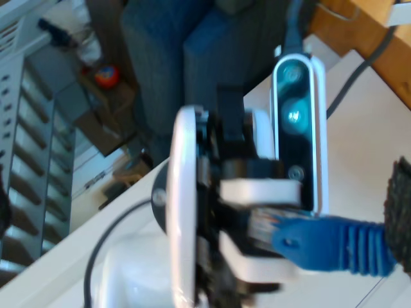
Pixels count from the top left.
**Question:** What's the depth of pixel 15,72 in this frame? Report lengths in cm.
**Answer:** 321.4 centimeters or so.

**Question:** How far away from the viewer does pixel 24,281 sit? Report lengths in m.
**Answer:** Looks like 1.494 meters.

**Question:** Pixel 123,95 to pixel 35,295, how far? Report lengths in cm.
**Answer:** roughly 220.9 centimeters

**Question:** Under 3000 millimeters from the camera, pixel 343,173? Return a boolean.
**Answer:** True

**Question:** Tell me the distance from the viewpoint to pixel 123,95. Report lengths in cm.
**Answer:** Roughly 341.8 centimeters.

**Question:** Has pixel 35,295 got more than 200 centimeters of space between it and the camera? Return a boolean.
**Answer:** False

